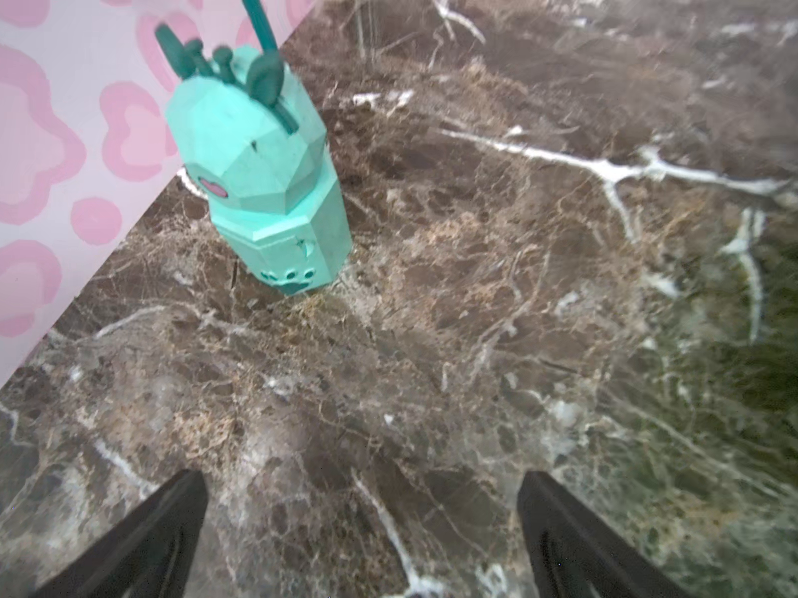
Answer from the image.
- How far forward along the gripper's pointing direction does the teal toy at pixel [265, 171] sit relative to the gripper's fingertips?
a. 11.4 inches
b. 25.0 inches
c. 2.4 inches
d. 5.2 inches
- c
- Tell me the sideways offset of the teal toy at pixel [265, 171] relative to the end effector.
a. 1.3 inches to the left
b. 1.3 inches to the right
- a
